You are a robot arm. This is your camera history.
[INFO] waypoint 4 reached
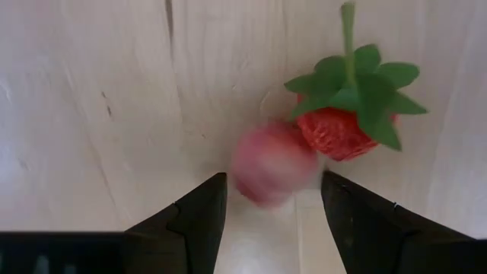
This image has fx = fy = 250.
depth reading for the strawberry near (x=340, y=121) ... 7 centimetres.
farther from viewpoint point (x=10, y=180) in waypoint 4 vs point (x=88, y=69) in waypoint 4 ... Point (x=10, y=180) in waypoint 4.
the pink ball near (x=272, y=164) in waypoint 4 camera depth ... 9 centimetres.
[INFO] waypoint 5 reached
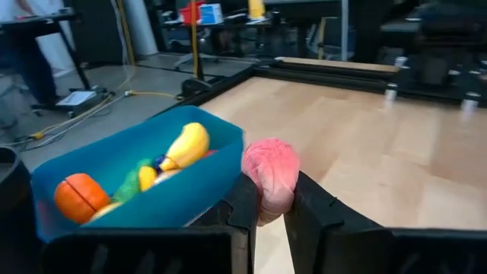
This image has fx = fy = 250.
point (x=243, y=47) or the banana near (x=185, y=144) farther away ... Point (x=243, y=47).
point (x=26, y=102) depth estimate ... 304 centimetres.
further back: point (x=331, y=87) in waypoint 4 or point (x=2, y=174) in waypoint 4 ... Point (x=2, y=174) in waypoint 4.
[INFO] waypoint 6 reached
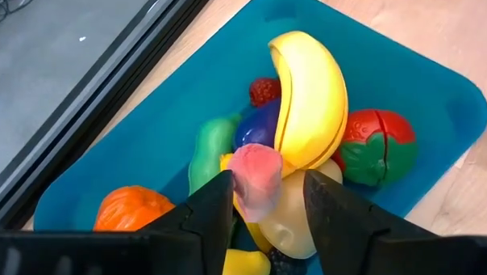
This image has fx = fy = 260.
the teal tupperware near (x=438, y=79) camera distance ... 11 centimetres.
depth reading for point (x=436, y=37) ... 18 centimetres.
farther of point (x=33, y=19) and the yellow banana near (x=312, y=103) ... Point (x=33, y=19).
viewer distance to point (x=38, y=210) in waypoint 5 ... 20 centimetres.
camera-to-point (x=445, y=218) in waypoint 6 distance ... 14 centimetres.
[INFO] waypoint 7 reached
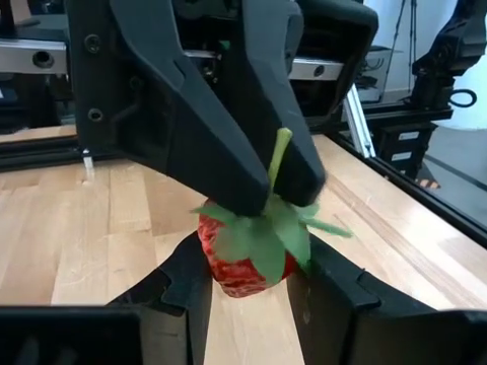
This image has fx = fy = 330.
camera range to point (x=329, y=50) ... 17 centimetres.
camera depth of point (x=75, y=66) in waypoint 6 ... 156 centimetres.
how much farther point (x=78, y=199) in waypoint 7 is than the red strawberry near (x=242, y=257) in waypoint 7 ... 32 centimetres.
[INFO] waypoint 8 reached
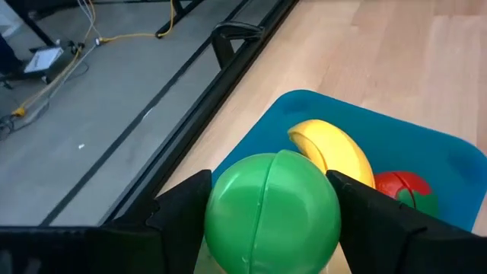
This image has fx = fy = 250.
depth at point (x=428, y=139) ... 14 centimetres.
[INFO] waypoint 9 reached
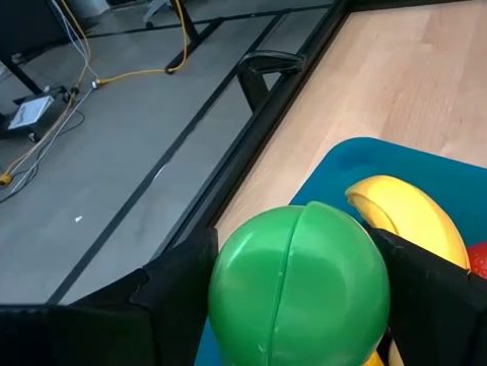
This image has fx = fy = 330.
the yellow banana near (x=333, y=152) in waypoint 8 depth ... 16 centimetres.
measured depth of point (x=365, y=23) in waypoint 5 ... 71 centimetres.
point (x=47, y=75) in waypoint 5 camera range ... 288 centimetres.
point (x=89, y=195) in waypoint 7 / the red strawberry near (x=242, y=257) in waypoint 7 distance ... 38 centimetres.
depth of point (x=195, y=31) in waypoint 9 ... 273 centimetres.
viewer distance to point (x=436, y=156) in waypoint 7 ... 242 centimetres.
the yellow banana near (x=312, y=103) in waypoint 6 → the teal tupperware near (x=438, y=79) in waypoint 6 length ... 5 centimetres.
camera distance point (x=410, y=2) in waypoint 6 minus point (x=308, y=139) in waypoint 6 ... 7 centimetres.
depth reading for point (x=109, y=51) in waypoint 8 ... 259 centimetres.
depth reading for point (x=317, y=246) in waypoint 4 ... 12 centimetres.
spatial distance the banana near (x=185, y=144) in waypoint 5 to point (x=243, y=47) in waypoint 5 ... 373 centimetres.
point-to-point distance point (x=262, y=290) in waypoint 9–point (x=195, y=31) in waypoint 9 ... 296 centimetres.
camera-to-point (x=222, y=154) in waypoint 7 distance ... 8 centimetres.
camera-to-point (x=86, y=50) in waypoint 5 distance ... 375 centimetres.
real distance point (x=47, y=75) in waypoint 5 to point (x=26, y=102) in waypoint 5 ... 52 centimetres.
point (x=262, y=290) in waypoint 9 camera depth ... 8 centimetres.
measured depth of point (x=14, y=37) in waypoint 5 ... 250 centimetres.
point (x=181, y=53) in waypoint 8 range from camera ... 220 centimetres.
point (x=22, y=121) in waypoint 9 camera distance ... 279 centimetres.
